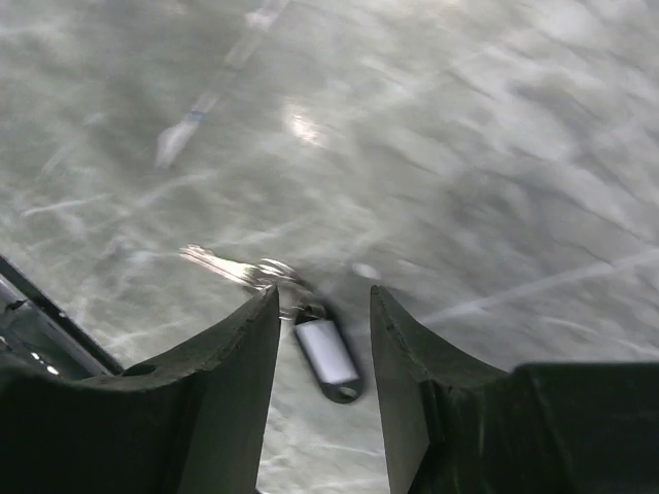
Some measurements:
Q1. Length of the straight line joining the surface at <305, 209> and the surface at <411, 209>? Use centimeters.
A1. around 3.9 centimeters

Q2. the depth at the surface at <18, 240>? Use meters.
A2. around 0.191 meters

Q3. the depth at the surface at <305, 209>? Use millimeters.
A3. around 149 millimeters

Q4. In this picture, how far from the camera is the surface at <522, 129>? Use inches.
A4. around 4.8 inches

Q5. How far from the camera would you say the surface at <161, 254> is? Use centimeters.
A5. around 17.3 centimeters

